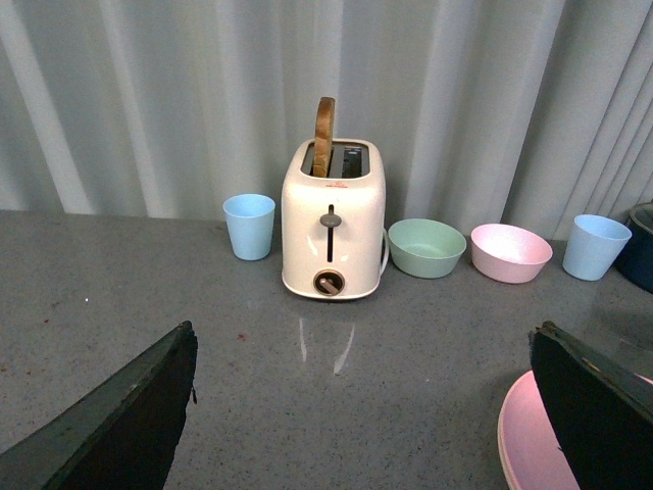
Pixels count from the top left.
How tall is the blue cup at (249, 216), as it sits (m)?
0.082 metres
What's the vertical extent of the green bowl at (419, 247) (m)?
0.042 metres
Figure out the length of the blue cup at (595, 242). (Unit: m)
0.103 metres
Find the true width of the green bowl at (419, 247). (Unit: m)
0.113 metres
